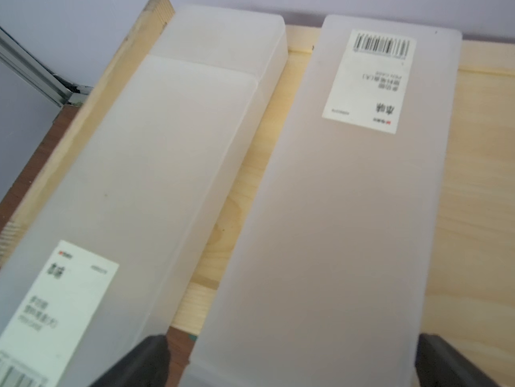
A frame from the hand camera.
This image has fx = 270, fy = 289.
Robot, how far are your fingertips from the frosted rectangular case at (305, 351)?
0.008 m
